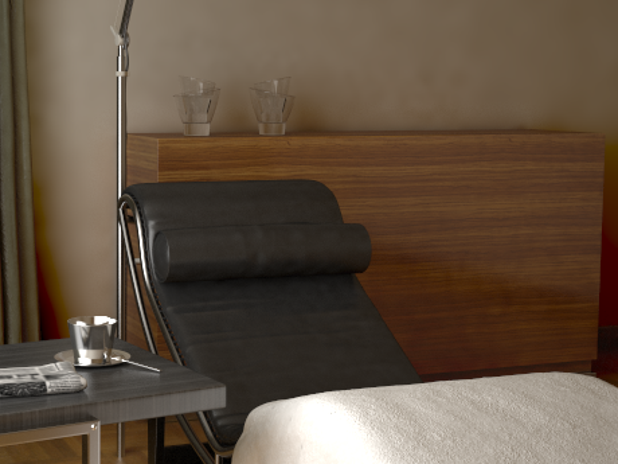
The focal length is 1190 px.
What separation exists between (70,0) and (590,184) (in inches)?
76.0

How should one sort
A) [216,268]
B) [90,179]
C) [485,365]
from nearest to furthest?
1. [216,268]
2. [90,179]
3. [485,365]

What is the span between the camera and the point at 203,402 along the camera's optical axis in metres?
2.13

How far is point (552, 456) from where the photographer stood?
203cm

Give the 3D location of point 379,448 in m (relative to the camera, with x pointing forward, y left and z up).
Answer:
(1.96, -0.11, -0.35)

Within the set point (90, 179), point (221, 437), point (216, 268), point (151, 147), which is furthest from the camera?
point (90, 179)

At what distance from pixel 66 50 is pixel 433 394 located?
2.20 meters

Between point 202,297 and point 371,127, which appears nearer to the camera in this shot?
point 202,297

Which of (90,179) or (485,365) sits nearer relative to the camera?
(90,179)

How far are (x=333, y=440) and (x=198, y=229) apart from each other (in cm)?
101

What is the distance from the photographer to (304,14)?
4261 millimetres

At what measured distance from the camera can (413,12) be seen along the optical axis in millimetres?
4454

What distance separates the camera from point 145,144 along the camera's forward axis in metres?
3.71

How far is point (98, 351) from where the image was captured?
226 centimetres

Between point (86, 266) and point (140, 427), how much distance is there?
632mm

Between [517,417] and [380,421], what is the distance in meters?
0.25

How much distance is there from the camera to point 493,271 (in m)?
4.21

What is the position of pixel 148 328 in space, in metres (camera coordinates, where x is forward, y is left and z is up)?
(3.00, 0.41, -0.25)

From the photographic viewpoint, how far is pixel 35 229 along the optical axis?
391 cm

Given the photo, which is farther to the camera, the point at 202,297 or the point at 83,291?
the point at 83,291

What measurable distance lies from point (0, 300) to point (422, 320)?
144 cm

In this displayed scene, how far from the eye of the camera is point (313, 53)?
14.1ft

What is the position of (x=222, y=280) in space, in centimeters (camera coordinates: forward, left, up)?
(301, 22, -12)
